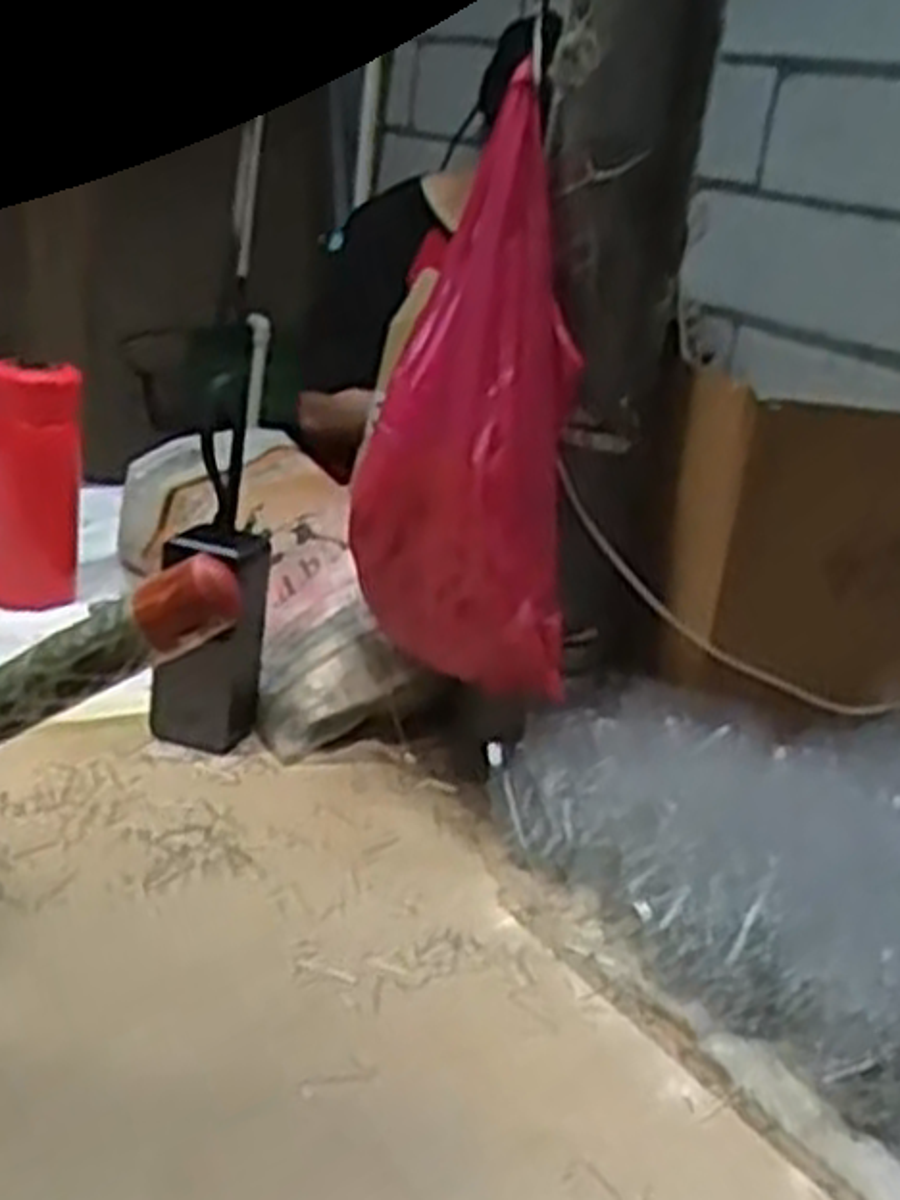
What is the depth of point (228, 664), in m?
0.84
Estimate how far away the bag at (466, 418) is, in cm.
80.4
